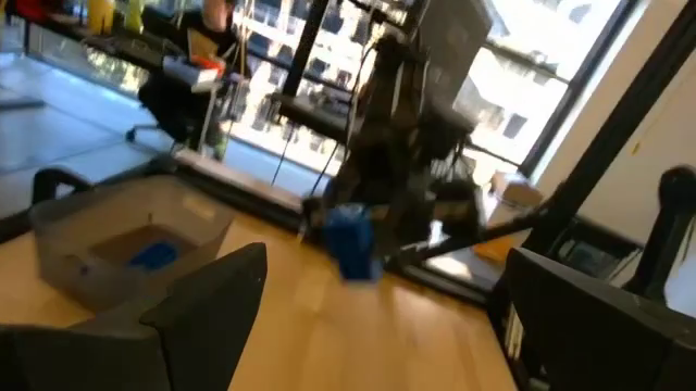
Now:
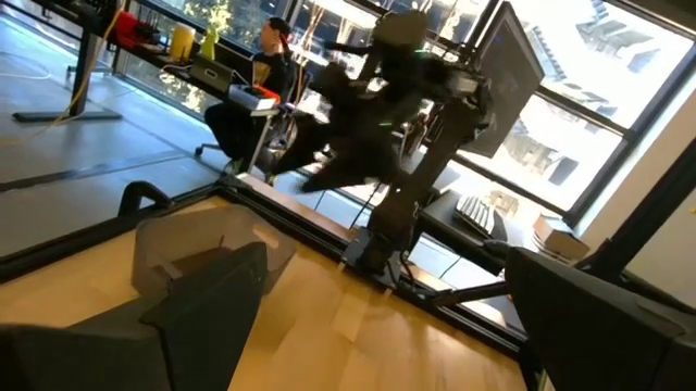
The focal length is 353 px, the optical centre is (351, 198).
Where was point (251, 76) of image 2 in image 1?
[187, 46]
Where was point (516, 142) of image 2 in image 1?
[469, 101]
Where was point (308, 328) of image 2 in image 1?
[267, 306]
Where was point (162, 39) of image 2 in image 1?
[76, 9]
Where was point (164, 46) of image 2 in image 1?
[79, 16]
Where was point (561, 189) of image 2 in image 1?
[514, 143]
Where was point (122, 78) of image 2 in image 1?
[39, 59]
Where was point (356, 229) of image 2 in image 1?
[314, 199]
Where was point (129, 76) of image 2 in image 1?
[49, 57]
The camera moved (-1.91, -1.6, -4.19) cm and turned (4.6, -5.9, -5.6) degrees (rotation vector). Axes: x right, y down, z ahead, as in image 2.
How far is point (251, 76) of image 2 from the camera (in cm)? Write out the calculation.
Same point in image 1: (187, 46)
Lens distortion: small
Without the rotation = (187, 46) rotated by (-4.6, 5.9, 5.6) degrees = (247, 71)
Shift in y = 71 − 76 = -5 px, too small to triangulate
Depth by eye ≈ 220.0 cm
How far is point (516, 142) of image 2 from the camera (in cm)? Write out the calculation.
Same point in image 1: (469, 101)
Lens distortion: small
Without the rotation = (469, 101) rotated by (-4.6, 5.9, 5.6) degrees = (516, 141)
Shift in y = 141 − 142 = -1 px, too small to triangulate
Depth by eye ≈ 340.7 cm
